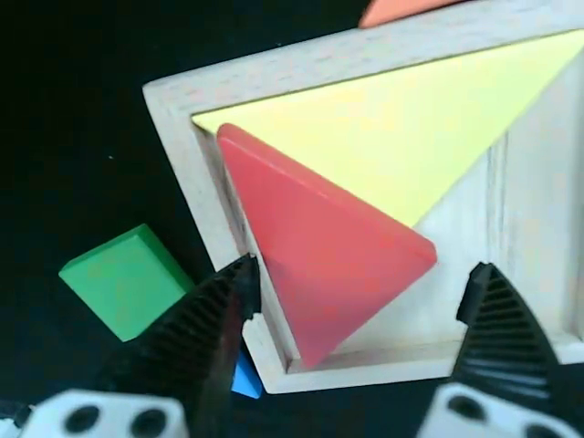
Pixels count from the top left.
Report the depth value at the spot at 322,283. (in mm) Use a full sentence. The range from the camera to the spot at 322,283 is 135 mm.
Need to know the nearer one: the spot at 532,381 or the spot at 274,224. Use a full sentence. Of the two, the spot at 532,381 and the spot at 274,224, the one nearest the camera is the spot at 532,381.
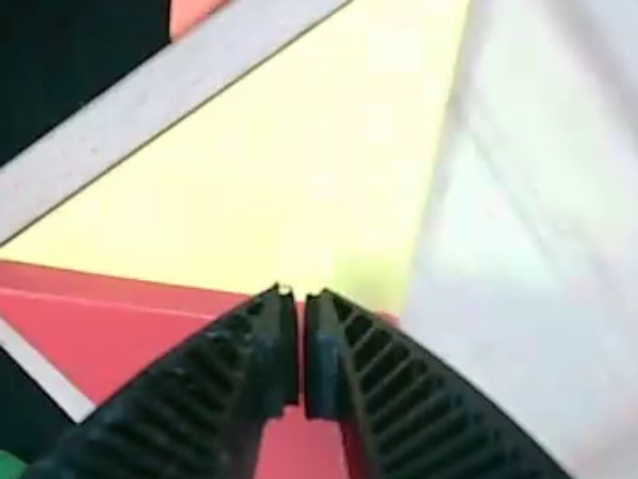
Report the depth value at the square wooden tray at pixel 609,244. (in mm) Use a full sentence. The range from the camera to the square wooden tray at pixel 609,244 is 150 mm.
